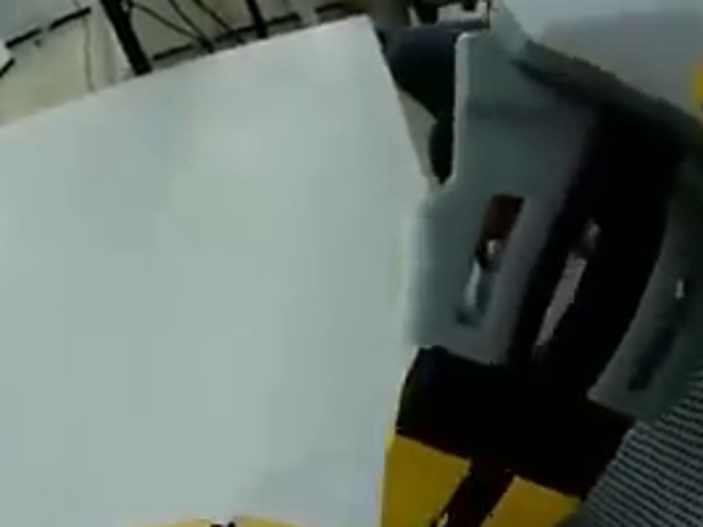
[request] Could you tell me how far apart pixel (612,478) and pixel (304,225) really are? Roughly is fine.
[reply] 0.29 m.
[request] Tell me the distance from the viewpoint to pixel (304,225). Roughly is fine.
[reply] 0.44 m.
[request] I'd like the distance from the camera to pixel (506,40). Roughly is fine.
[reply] 0.09 m.
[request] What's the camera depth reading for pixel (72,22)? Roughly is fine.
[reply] 4.16 m.
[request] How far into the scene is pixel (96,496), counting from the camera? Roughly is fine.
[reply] 0.30 m.
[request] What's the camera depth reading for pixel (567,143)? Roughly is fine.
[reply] 0.10 m.
